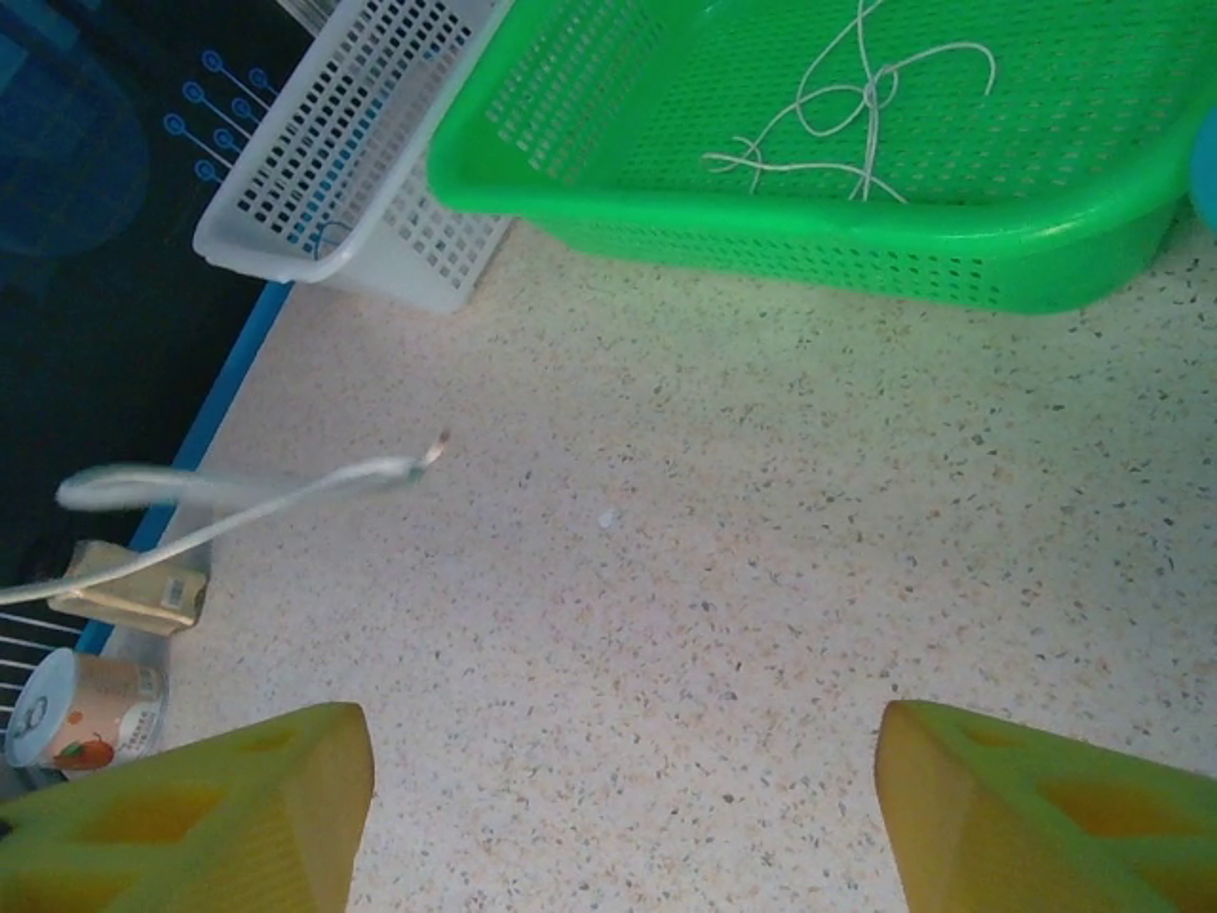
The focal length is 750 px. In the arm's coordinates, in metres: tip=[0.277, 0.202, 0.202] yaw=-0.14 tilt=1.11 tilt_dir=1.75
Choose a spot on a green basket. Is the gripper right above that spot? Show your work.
Green basket: at (1041, 236)
Spot straight below the gripper: (954, 843)
Gap right in the picture ≈ 0.073 m
Gap up in the picture ≈ 0.132 m
Picture right, in the arm's axes = (cos(yaw), sin(yaw)) = (cos(-0.14), sin(-0.14)) = (0.990, -0.140)
Picture up, in the arm's axes = (-sin(yaw), cos(yaw)) = (0.140, 0.990)
Move = gap right × picture right + gap up × picture up = 0.073 × (0.990, -0.140) + 0.132 × (0.140, 0.990) = (0.091, 0.120) m
Goal = tip + move = (0.277, 0.202) + (0.091, 0.120) = (0.368, 0.322) m
Distance to move = √(0.091² + 0.120²) = 0.151 m
Lined up (within 0.02 m)? 0.151 ≥ 0.02, so no
